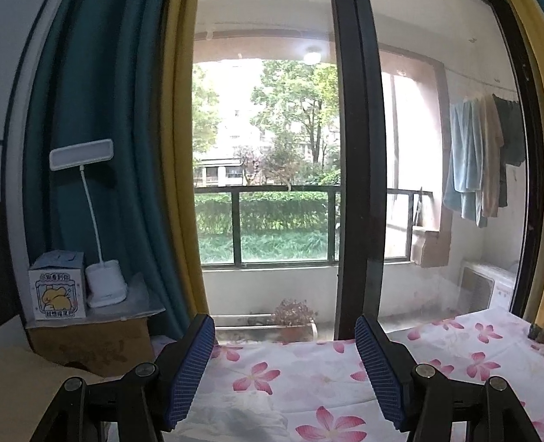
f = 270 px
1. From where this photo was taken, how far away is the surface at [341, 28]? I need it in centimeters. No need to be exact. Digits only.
56
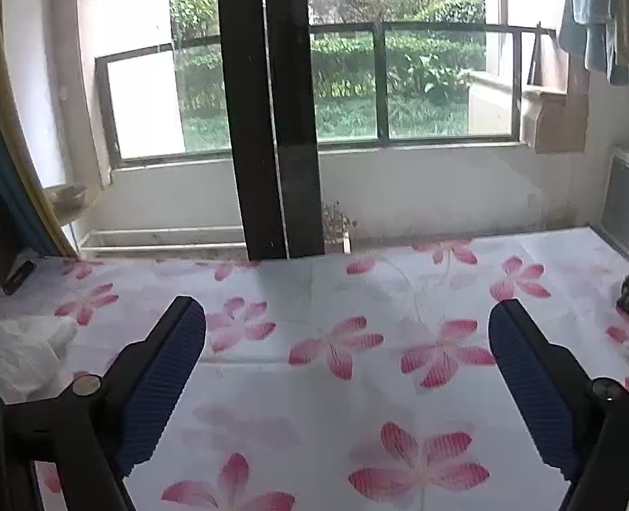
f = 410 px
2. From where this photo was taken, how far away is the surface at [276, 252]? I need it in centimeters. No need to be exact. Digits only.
68
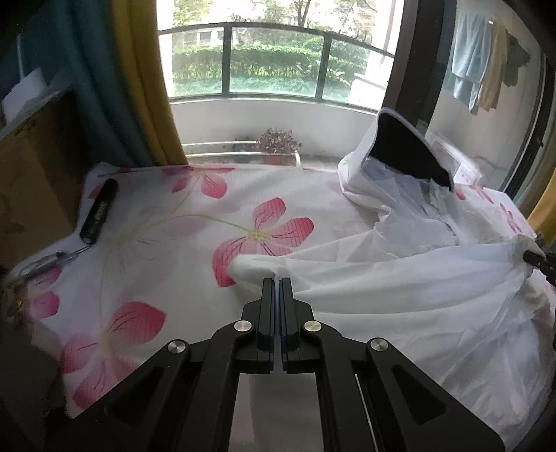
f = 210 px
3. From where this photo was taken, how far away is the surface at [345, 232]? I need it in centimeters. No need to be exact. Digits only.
22
